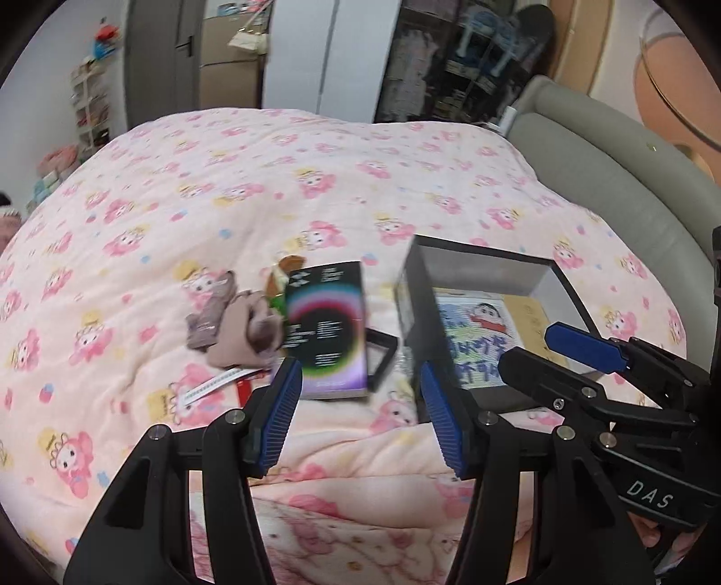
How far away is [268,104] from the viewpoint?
140.1cm

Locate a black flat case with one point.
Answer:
(381, 356)

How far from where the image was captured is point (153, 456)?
0.173 feet

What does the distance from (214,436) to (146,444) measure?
0.024 m

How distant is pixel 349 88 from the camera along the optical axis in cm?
143.7

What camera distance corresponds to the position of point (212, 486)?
0.157 feet

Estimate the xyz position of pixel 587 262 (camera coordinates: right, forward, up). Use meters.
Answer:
(0.445, 0.396, 0.070)

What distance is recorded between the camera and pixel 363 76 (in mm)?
1378

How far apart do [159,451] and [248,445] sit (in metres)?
0.028

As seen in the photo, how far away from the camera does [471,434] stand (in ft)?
0.227

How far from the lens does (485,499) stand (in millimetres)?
47

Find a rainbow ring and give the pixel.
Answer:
(326,333)

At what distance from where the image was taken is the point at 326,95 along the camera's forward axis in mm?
1449

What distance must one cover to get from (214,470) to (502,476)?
0.073m

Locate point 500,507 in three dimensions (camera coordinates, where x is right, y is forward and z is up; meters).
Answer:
(0.034, 0.044, -0.049)
